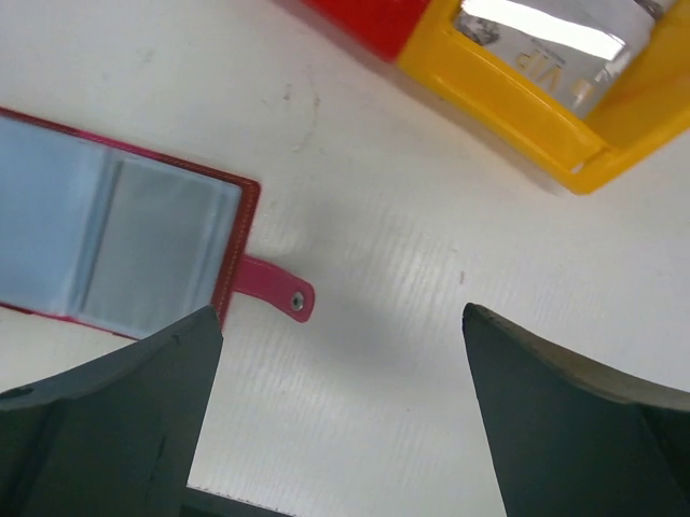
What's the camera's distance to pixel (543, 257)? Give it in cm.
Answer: About 24.6 centimetres from the camera.
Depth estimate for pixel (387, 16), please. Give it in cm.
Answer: The depth is 19.2 centimetres.
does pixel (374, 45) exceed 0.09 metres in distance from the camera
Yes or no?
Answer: Yes.
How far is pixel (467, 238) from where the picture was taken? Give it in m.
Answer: Approximately 0.242 metres.
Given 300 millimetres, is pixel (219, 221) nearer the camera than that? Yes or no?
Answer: Yes.
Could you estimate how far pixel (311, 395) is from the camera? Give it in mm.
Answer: Approximately 244 millimetres.
